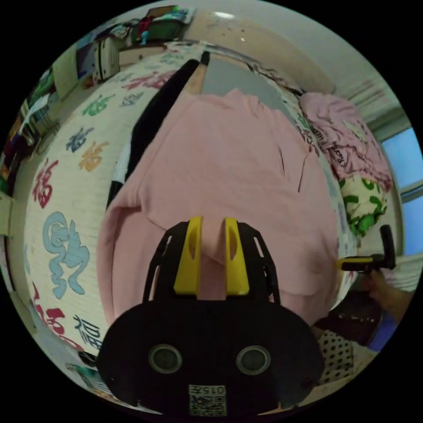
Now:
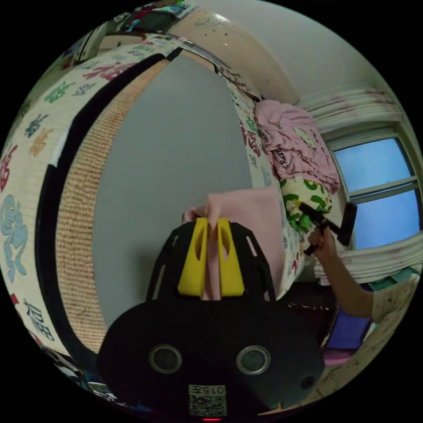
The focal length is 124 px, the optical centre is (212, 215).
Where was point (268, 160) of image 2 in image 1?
[326, 159]
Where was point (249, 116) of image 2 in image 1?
[298, 113]
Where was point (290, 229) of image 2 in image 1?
[350, 234]
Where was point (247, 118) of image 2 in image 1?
[298, 115]
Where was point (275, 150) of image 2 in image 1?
[331, 148]
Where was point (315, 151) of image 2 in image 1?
[367, 146]
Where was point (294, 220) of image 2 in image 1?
[353, 224]
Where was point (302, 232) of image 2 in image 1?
[360, 236]
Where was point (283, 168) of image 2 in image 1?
[342, 167]
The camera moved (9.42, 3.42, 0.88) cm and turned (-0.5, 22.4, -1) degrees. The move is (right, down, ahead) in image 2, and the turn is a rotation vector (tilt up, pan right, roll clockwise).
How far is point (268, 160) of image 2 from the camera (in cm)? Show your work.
Same point in image 1: (326, 159)
Lens distortion: too large to triangulate
Estimated depth ≈ 82.9 cm
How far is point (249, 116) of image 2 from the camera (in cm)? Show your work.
Same point in image 1: (298, 113)
Lens distortion: too large to triangulate
Estimated depth ≈ 80.9 cm
